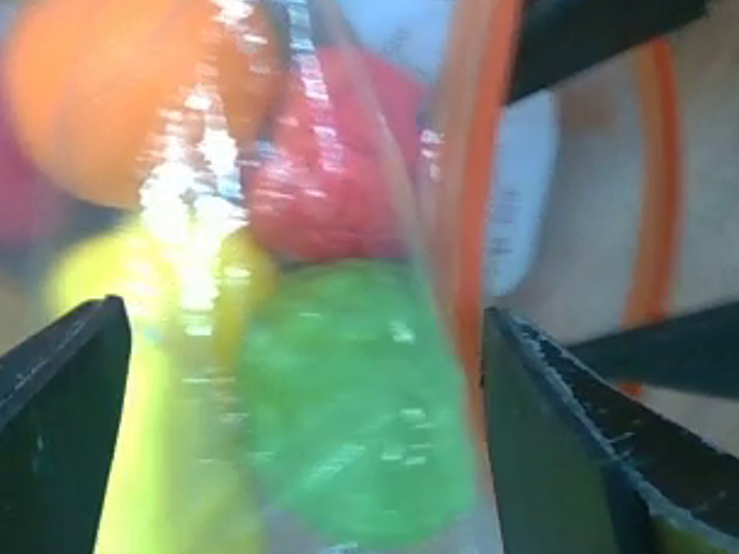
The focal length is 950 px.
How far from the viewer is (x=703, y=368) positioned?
16.2 cm

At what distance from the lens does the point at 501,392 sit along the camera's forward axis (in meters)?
0.133

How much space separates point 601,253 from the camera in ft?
1.114

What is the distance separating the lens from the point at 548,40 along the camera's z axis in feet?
0.613

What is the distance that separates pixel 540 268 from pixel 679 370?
17.6 centimetres

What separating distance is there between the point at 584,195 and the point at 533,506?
0.239 metres

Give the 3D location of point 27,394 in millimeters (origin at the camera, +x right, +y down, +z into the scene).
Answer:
(-37, 13, 105)

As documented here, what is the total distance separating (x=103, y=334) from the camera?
135 mm

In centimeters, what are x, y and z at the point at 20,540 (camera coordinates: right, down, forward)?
(-3.7, 2.8, 10.3)

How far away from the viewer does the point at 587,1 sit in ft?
0.568

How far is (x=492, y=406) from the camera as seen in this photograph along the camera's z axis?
0.140 meters

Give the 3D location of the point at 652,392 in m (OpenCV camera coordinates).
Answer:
(0.100, 0.040, 0.344)

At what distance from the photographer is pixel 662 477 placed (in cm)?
8.5

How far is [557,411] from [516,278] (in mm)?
236

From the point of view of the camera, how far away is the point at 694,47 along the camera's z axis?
33.3 cm
